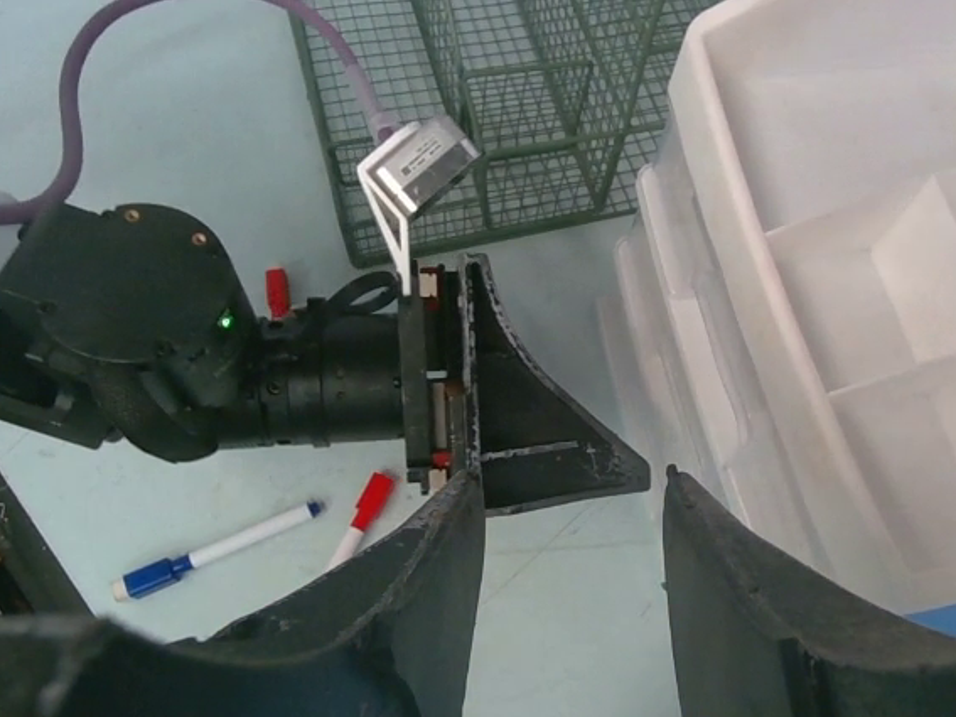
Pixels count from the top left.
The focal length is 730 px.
### Suppose the red-capped marker at pixel 378,490 got nudged directly toward the blue-capped marker at pixel 161,574. Would it move to the left or right in the image?
left

### In a horizontally mirrored copy of this shot, the blue-capped marker at pixel 161,574 sits on which side of the red-capped marker at pixel 378,490, right or left?
right

